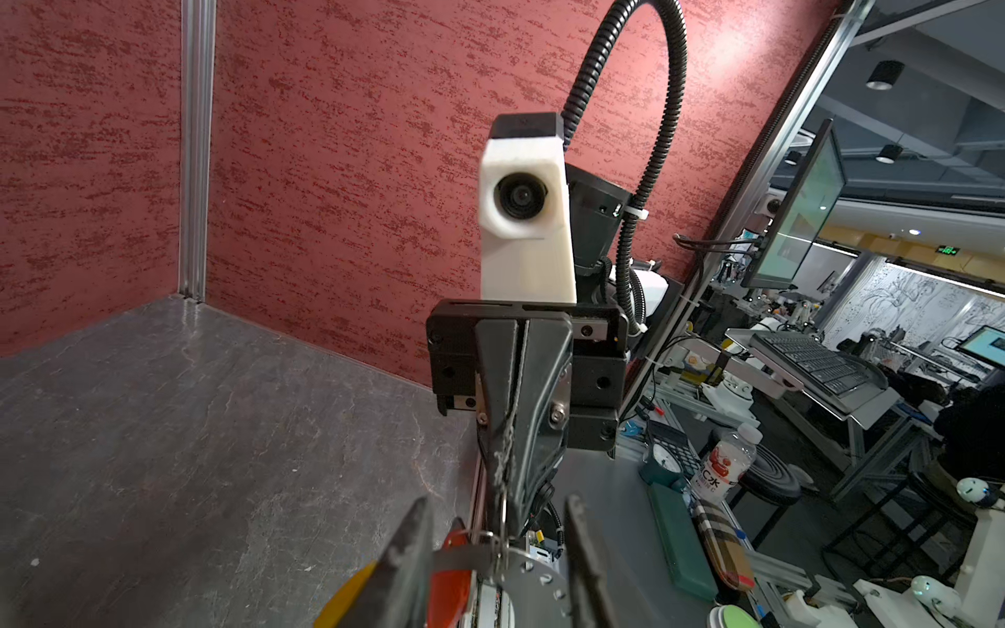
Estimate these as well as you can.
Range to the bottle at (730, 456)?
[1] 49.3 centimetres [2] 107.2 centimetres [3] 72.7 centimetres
[3]
